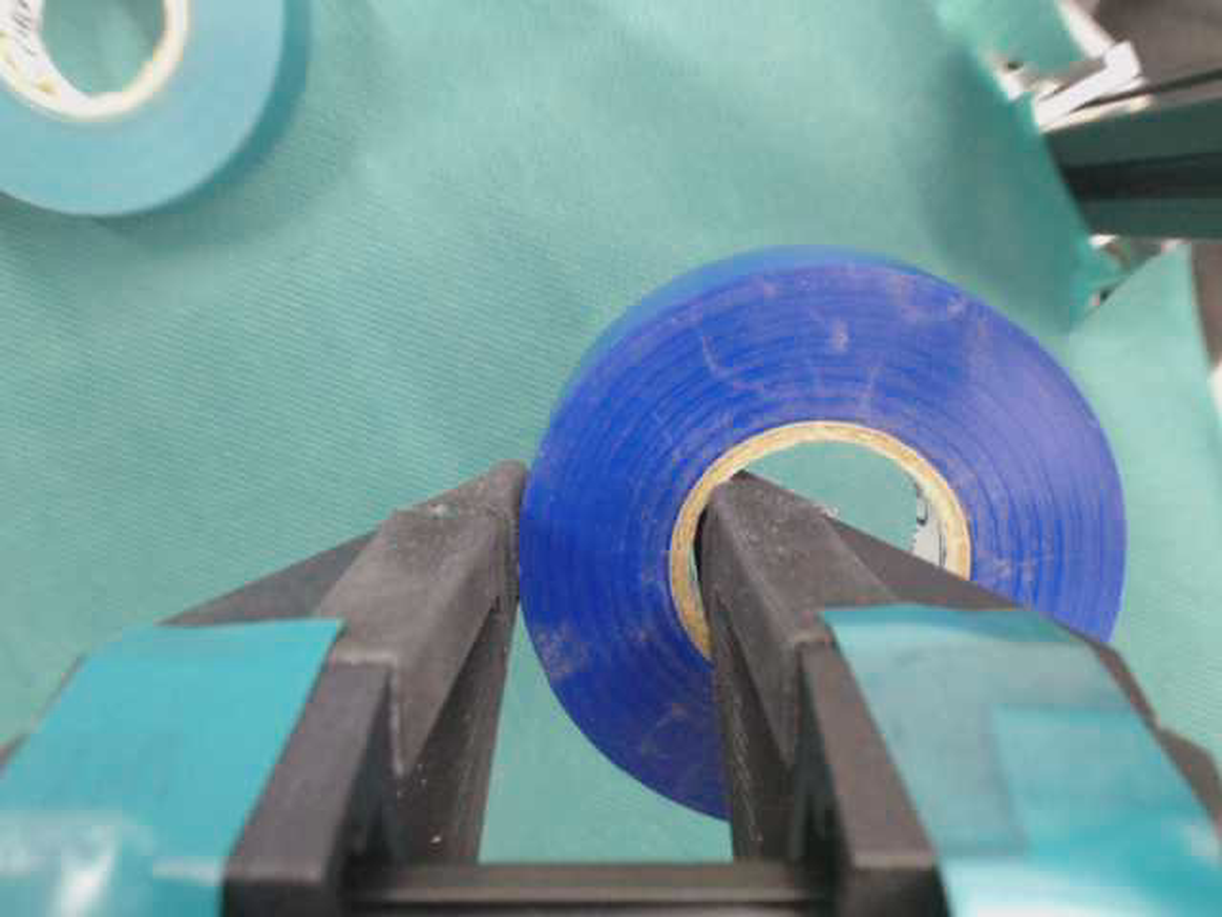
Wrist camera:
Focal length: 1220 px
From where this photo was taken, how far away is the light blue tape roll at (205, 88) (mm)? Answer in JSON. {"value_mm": 212}
